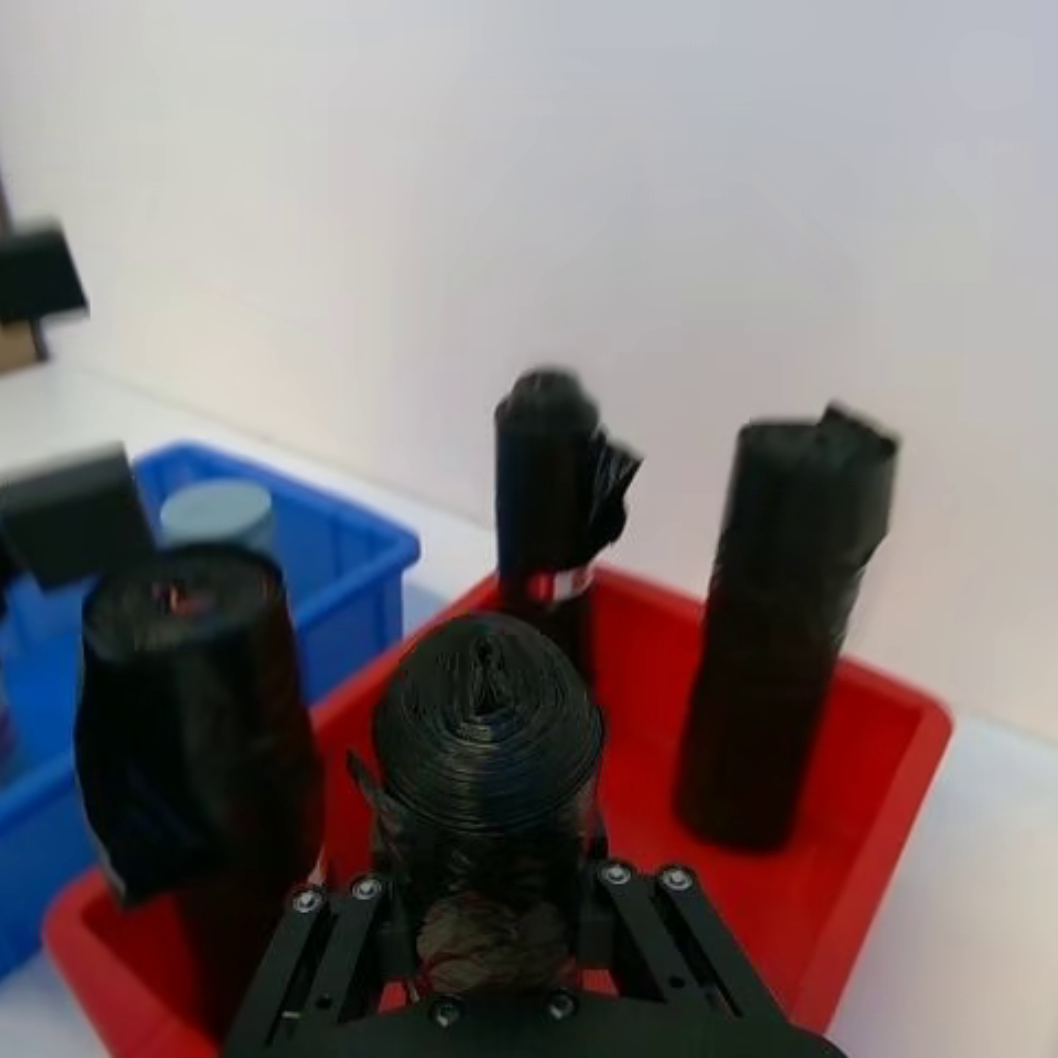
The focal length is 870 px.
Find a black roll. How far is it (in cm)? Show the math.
Location: (810, 490)
Endpoints: (705, 611), (844, 637)
Size in the image = √((844 − 705)² + (637 − 611)²) = 141 px
Actual size ≈ 4.4 cm
Distance from the camera = focal length × actual size ÷ size in the image = 870 × 4.4 ÷ 141 = 27.1 cm
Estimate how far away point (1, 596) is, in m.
0.13
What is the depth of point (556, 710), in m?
0.14
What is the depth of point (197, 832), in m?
0.20
